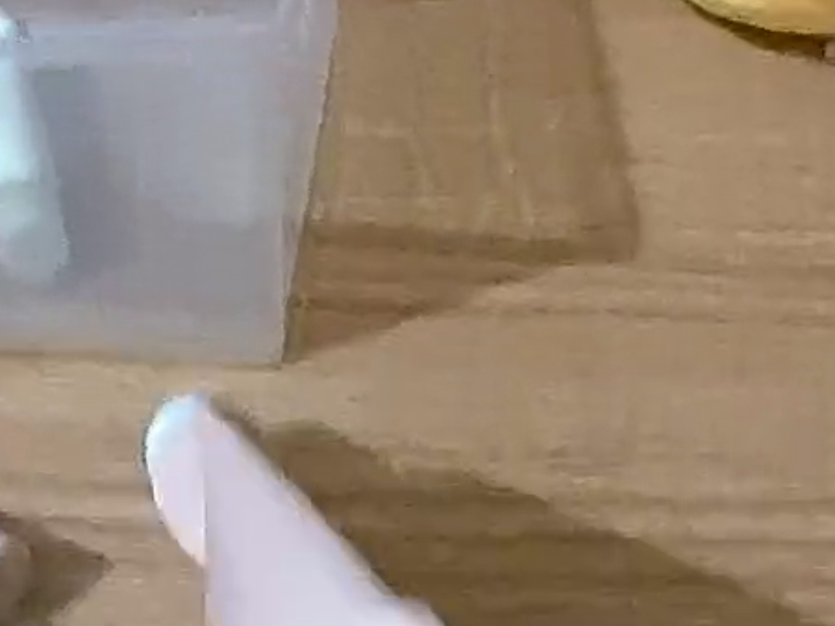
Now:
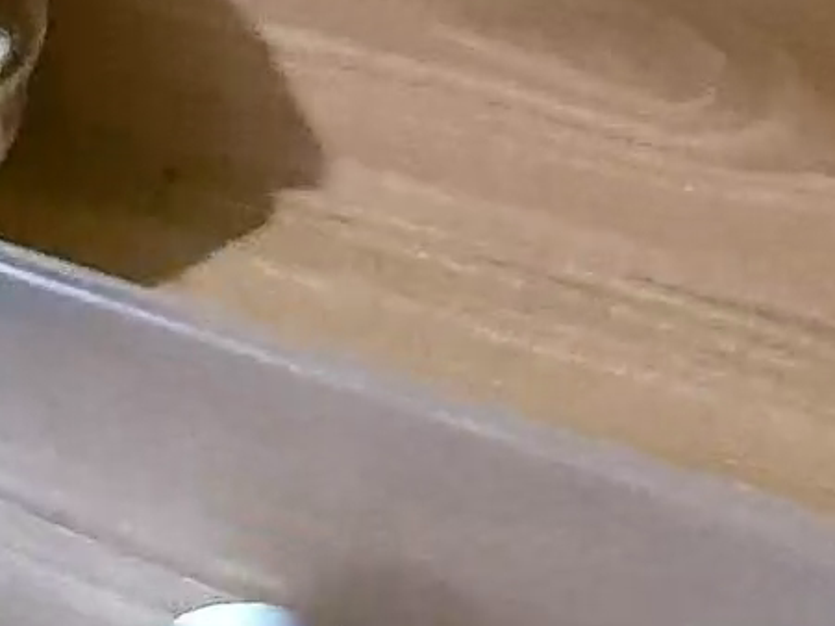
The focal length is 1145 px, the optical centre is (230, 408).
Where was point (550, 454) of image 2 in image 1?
out of view
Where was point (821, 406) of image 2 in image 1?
out of view
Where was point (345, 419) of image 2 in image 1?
out of view
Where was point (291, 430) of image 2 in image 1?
out of view
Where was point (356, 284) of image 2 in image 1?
out of view
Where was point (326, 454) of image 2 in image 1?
out of view
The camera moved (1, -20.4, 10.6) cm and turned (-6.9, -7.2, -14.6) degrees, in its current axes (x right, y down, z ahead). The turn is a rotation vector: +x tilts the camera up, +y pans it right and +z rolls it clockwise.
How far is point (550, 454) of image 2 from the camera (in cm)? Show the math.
In image 1: out of view, so can't triangulate
Depth ≈ 15.4 cm
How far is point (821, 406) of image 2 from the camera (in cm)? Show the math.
In image 1: out of view, so can't triangulate
Depth ≈ 25.1 cm
